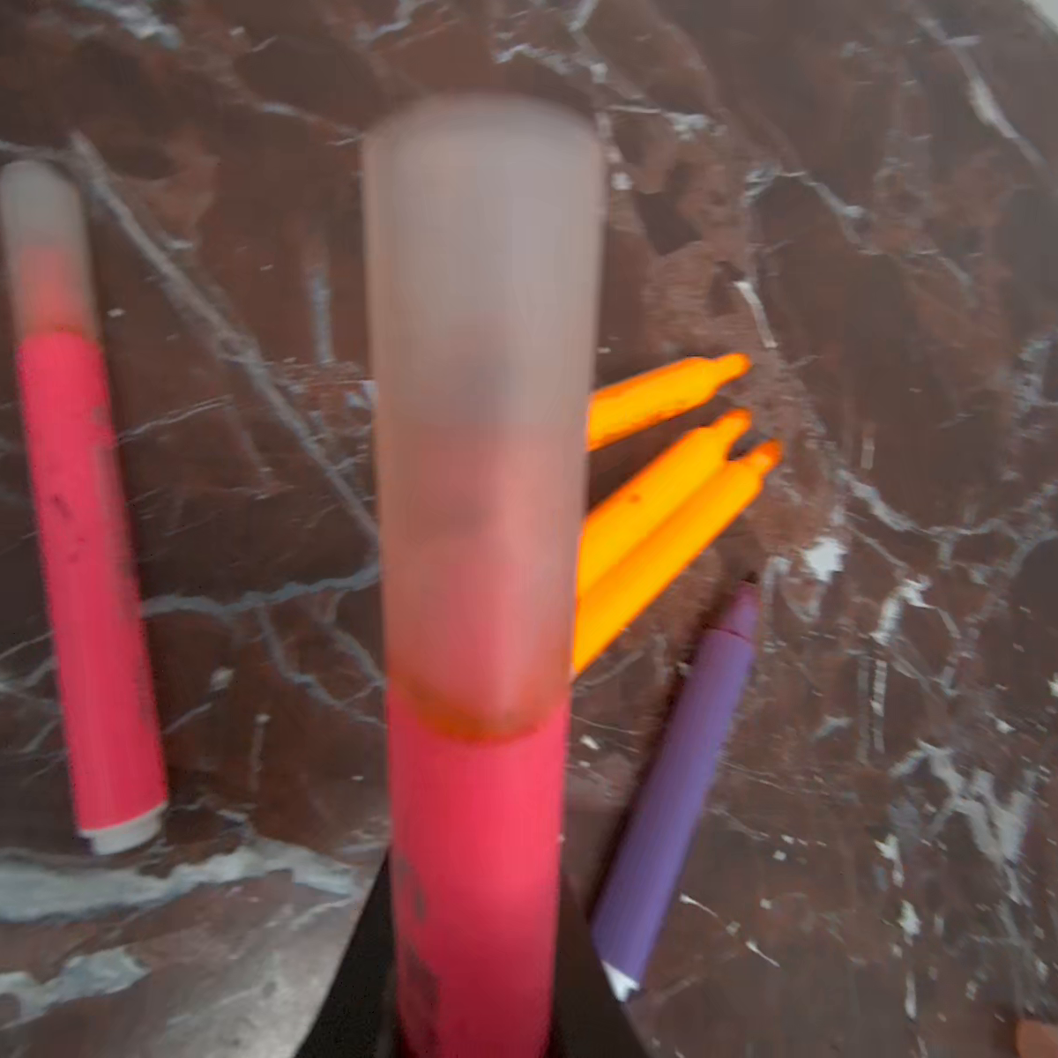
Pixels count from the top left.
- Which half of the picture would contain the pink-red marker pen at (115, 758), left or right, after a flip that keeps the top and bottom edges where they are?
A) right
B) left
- A) right
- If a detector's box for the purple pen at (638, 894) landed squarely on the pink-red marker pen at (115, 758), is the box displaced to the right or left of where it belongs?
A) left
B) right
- A) left
